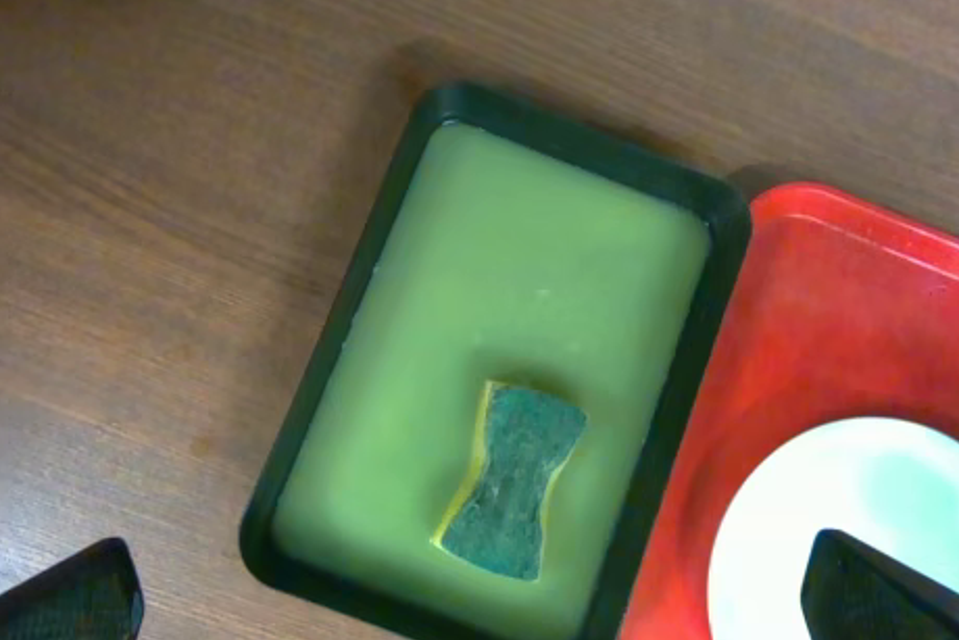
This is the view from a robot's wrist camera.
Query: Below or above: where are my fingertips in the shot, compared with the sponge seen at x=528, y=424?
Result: Below.
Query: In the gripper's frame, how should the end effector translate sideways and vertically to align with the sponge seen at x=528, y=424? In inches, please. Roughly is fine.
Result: Right 1 in, down 5 in.
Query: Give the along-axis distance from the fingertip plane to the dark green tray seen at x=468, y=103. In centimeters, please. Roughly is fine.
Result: 31 cm.
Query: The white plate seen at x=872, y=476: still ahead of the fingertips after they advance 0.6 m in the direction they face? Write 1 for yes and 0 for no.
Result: 0
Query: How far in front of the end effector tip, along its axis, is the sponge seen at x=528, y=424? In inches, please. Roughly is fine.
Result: 9 in.
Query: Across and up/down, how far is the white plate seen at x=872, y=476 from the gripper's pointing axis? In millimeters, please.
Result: Right 221 mm, down 166 mm.
